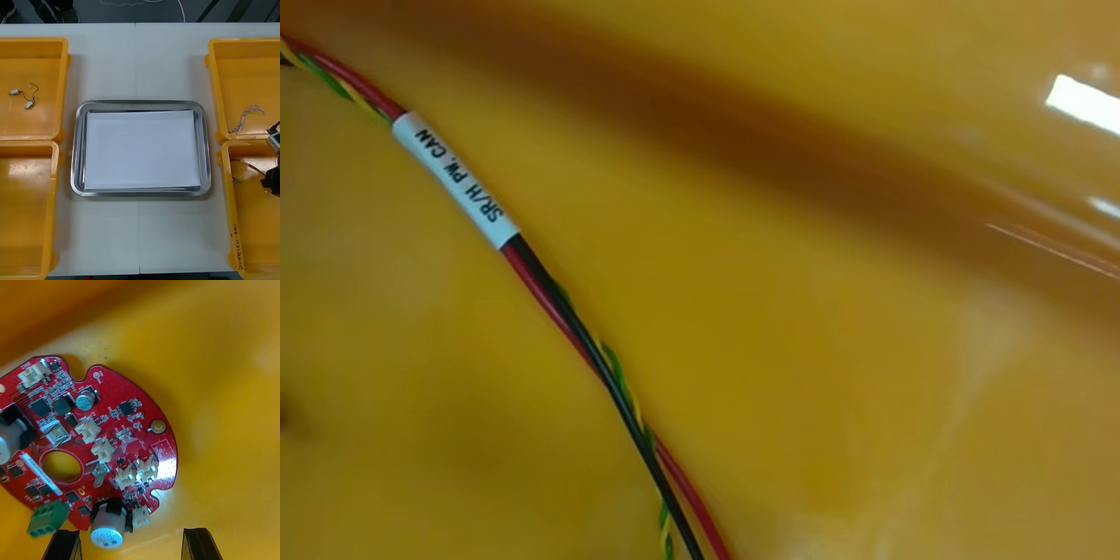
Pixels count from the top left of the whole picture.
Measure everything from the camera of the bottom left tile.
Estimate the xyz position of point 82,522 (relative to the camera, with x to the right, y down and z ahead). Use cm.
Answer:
(-3.2, 5.7, 12.4)

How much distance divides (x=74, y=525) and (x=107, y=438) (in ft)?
0.21

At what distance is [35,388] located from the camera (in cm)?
8.9

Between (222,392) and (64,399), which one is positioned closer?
(64,399)

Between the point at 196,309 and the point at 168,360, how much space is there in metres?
0.02

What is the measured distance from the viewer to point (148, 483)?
0.11 m

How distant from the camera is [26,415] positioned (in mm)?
94

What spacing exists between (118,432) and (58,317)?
0.165ft

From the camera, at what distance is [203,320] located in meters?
0.09

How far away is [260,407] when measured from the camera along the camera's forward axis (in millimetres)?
113

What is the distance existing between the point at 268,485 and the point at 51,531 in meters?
0.12

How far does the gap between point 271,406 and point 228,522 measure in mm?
78

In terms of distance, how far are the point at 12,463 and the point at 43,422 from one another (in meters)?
0.03

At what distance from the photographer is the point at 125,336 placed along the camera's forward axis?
9.4 centimetres

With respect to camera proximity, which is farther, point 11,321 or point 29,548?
point 29,548

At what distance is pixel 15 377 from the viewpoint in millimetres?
87

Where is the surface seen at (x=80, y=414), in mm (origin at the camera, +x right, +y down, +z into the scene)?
(-24, -2, 93)

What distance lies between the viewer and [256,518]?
0.14 metres

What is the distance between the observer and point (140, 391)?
88 millimetres

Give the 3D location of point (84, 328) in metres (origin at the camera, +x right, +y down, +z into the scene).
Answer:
(-0.022, -0.036, 0.091)

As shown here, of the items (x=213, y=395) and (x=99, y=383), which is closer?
(x=99, y=383)
